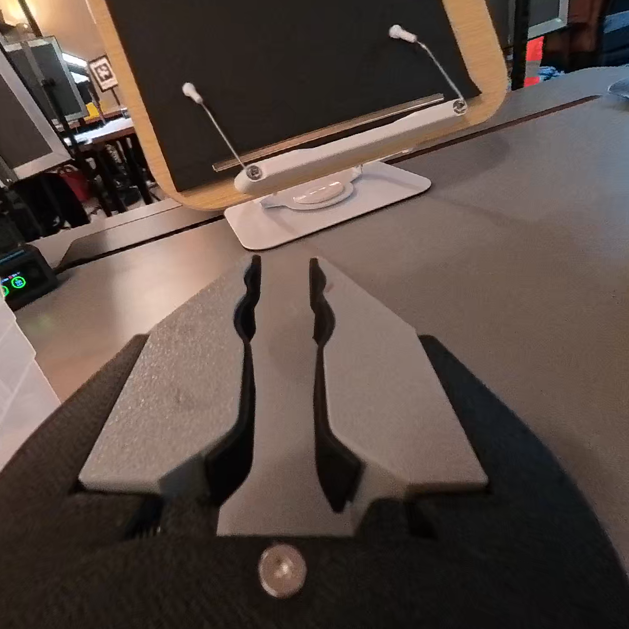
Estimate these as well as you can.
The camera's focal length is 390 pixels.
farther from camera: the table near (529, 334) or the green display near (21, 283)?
green display
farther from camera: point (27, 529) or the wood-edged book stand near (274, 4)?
wood-edged book stand near (274, 4)
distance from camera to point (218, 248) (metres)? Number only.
0.432
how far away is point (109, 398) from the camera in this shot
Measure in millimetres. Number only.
76
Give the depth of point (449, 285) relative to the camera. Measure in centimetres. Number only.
29.5
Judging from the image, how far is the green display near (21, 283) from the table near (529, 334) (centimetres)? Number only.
47.3
